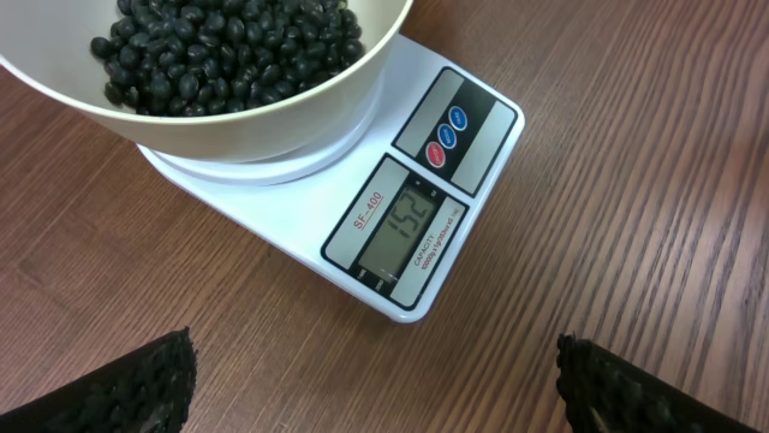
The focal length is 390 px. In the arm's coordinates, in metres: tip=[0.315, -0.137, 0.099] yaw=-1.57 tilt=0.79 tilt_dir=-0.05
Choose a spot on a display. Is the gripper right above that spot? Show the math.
Display: at (386, 254)
Going straight down, the gripper lands at: (372, 355)
Error right in the picture: about 0.006 m
Error up in the picture: about 0.050 m
Picture right, in the arm's axes = (cos(yaw), sin(yaw)) = (cos(-1.57), sin(-1.57)) = (0.001, -1.000)
Picture up, in the arm's axes = (-sin(yaw), cos(yaw)) = (1.000, 0.001)
Move = error right * picture right + error up * picture up = 0.006 * (0.001, -1.000) + 0.050 * (1.000, 0.001) = (0.050, -0.006) m
Goal = tip + move = (0.315, -0.137) + (0.050, -0.006) = (0.365, -0.143) m
Distance to move = sqrt(0.050^2 + (-0.006)^2) = 0.050 m
Lined up (within 0.02 m)? 0.050 >= 0.02, so no
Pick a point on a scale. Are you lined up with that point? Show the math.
Scale: at (367, 202)
Going straight down, the gripper lands at: (372, 355)
Error right in the picture: about -0.004 m
Error up in the picture: about 0.077 m
Picture right, in the arm's axes = (cos(yaw), sin(yaw)) = (cos(-1.57), sin(-1.57)) = (0.001, -1.000)
Picture up, in the arm's axes = (-sin(yaw), cos(yaw)) = (1.000, 0.001)
Move = error right * picture right + error up * picture up = -0.004 * (0.001, -1.000) + 0.077 * (1.000, 0.001) = (0.077, 0.004) m
Goal = tip + move = (0.315, -0.137) + (0.077, 0.004) = (0.392, -0.133) m
Distance to move = sqrt(0.077^2 + 0.004^2) = 0.077 m
Lined up (within 0.02 m)? 0.077 >= 0.02, so no
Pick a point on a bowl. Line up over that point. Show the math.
Bowl: at (49, 28)
Going straight down, the gripper lands at: (372, 355)
Error right in the picture: about -0.142 m
Error up in the picture: about 0.130 m
Picture right, in the arm's axes = (cos(yaw), sin(yaw)) = (cos(-1.57), sin(-1.57)) = (0.001, -1.000)
Picture up, in the arm's axes = (-sin(yaw), cos(yaw)) = (1.000, 0.001)
Move = error right * picture right + error up * picture up = -0.142 * (0.001, -1.000) + 0.130 * (1.000, 0.001) = (0.130, 0.142) m
Goal = tip + move = (0.315, -0.137) + (0.130, 0.142) = (0.445, 0.005) m
Distance to move = sqrt(0.130^2 + 0.142^2) = 0.193 m
Lined up before the move (within 0.02 m)? 0.193 >= 0.02, so no
